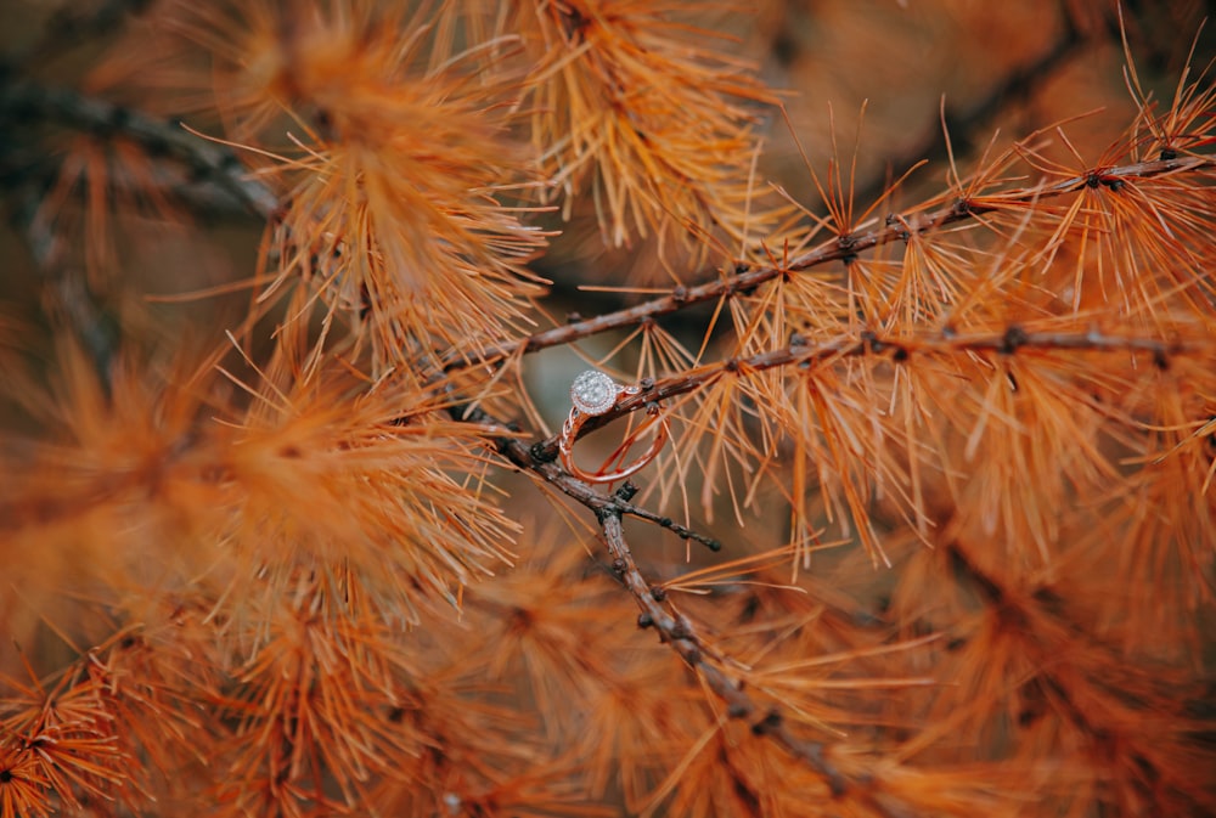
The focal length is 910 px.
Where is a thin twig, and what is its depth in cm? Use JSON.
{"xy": [882, 349], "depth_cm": 16.5}
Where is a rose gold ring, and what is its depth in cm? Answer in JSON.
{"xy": [596, 405], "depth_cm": 18.0}
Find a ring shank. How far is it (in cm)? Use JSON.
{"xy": [617, 473], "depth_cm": 18.5}
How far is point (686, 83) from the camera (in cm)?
23.1
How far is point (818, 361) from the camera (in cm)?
17.2
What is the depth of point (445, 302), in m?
0.185
